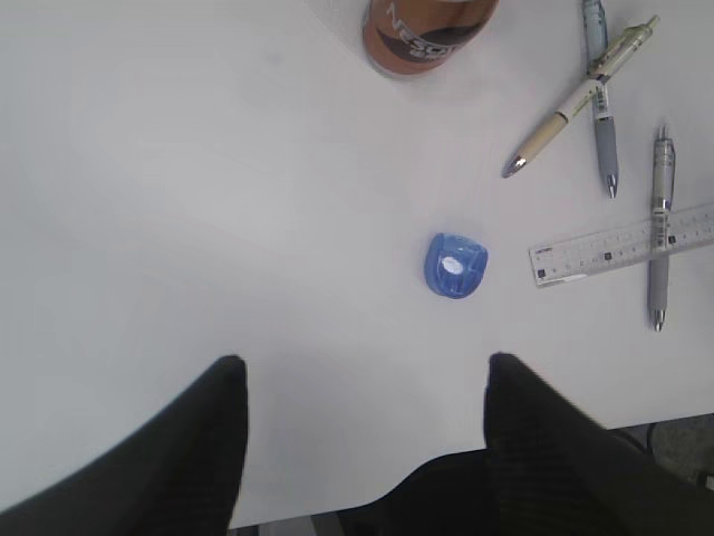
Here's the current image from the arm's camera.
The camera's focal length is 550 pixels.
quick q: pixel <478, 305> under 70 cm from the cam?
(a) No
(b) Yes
b
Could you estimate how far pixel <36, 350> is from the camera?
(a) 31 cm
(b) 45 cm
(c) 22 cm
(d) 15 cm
a
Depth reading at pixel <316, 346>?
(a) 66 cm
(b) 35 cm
b
